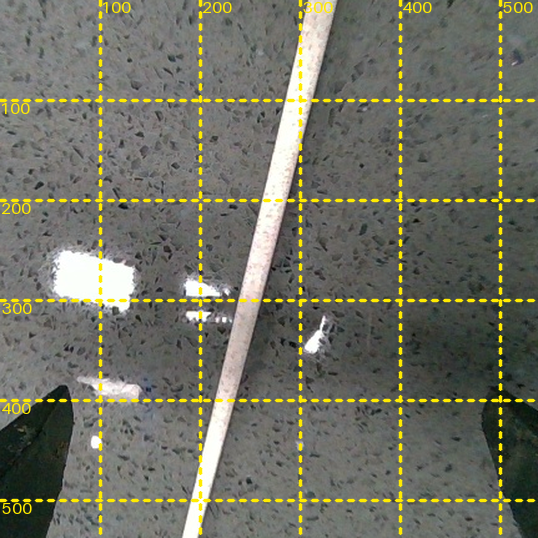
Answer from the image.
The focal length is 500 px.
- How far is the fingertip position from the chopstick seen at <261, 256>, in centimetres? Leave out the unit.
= 5.0
